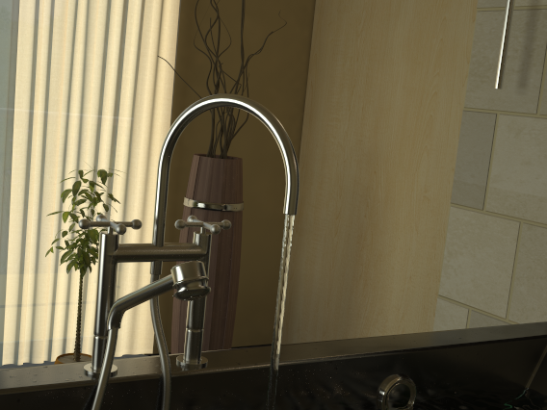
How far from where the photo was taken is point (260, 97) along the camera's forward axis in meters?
3.96

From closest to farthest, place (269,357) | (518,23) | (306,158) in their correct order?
(269,357), (518,23), (306,158)

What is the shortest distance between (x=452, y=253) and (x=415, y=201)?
2.18 feet

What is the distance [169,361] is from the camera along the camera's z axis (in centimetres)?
145

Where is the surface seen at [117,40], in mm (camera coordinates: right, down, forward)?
(-636, -667, 3532)

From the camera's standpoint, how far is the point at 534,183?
2.48 meters

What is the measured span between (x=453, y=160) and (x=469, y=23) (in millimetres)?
506

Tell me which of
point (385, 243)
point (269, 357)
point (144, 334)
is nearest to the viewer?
point (269, 357)

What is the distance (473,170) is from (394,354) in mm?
1194

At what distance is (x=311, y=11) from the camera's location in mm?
4025

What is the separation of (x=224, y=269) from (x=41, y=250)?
34.2 inches

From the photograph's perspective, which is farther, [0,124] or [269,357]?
[0,124]

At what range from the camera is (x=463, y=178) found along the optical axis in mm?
2728

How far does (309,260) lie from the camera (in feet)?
13.2

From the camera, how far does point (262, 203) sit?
4.05 metres

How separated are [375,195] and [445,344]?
6.32ft

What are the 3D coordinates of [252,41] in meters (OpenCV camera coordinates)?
(-0.09, -0.73, 3.89)

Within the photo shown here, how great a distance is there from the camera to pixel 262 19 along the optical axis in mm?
3898

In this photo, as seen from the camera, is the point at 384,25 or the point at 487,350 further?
the point at 384,25

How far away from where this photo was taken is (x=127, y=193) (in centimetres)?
364

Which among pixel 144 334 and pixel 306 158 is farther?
pixel 306 158

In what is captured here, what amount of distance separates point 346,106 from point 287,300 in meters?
1.02

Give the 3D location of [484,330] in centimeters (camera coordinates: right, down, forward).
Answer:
(47, 28, 187)
